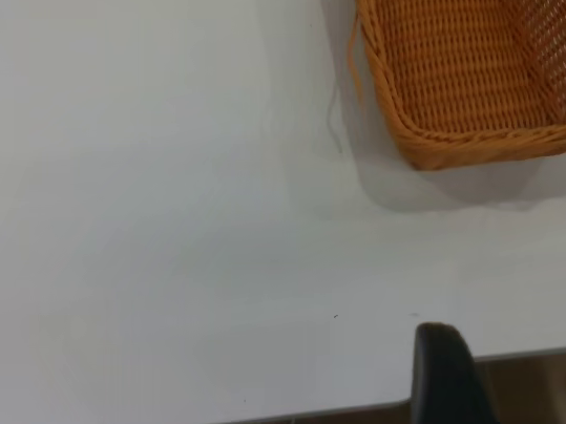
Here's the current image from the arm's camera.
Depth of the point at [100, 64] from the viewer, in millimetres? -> 583 millimetres.
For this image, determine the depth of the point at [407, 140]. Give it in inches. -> It's roughly 18.2 inches from the lens.
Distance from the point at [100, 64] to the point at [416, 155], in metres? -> They're about 0.294 metres apart.
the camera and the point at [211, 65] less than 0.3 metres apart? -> Nope.
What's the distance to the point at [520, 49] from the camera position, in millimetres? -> The point at [520, 49] sits about 591 millimetres away.
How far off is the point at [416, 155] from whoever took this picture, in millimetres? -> Somewhere near 493 millimetres.
